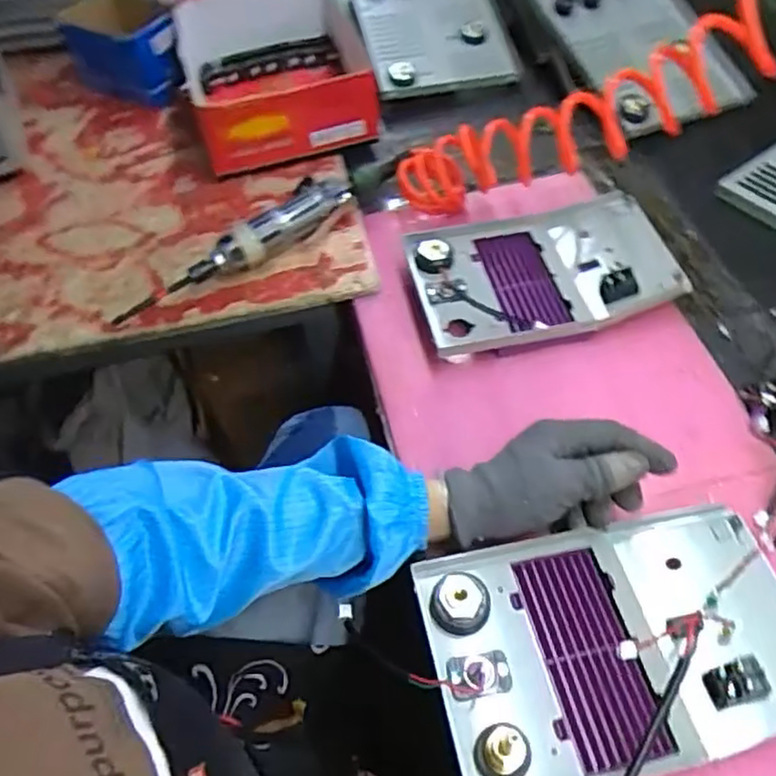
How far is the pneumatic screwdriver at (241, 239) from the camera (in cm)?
68.6
